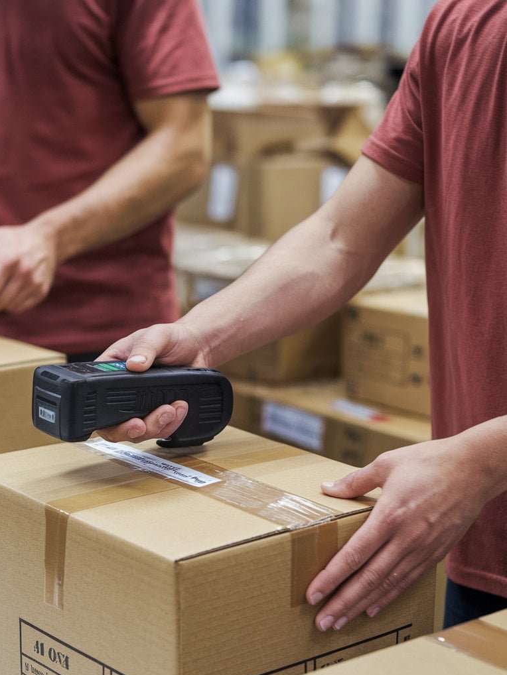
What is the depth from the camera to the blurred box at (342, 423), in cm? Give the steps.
Edges: (233, 381), (419, 442)
Actual size parallel to the image plane ≈ 32.5 cm
Apparent size = √((419 − 233)² + (442 − 381)²) = 196 px
Focal length ≈ 1600 px
Depth = focal length × actual size / apparent size = 1600 × 32.5 / 196 = 265.3 cm
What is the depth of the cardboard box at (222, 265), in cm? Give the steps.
Edges: (177, 225), (322, 378)
Actual size parallel to the image plane ≈ 37.7 cm
Apparent size = √((322 − 177)² + (378 − 225)²) = 211 px
Depth = focal length × actual size / apparent size = 1600 × 37.7 / 211 = 285.9 cm
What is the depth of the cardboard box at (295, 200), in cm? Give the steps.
Edges: (252, 171), (347, 171)
Actual size parallel to the image plane ≈ 20.7 cm
Apparent size = 347 − 252 = 95 px
Depth = focal length × actual size / apparent size = 1600 × 20.7 / 95 = 348.6 cm
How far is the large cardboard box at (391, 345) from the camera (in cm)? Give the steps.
Edges: (417, 288), (418, 417)
Actual size parallel to the image plane ≈ 20.6 cm
Apparent size = √((418 − 417)² + (417 − 288)²) = 129 px
Depth = focal length × actual size / apparent size = 1600 × 20.6 / 129 = 255.5 cm
